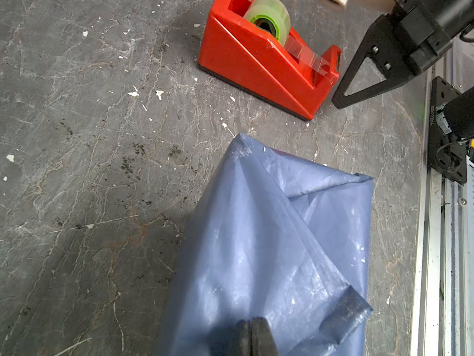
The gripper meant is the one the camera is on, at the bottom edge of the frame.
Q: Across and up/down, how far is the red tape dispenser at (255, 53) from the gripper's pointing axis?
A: right by 0.5 cm / up by 9.4 cm
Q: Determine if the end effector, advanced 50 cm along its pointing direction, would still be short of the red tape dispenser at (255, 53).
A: nope
